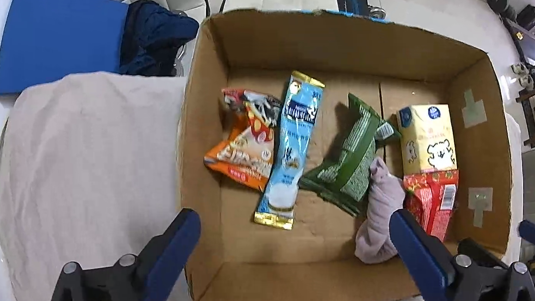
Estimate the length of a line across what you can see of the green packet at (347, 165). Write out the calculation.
Physical size ≈ 10.4 cm
Edge pixels: (328, 201), (376, 112)
Apparent size = √((376 − 328)² + (201 − 112)²) = 101 px
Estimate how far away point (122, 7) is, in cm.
45.9
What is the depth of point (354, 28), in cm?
19.2
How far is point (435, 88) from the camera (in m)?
0.281
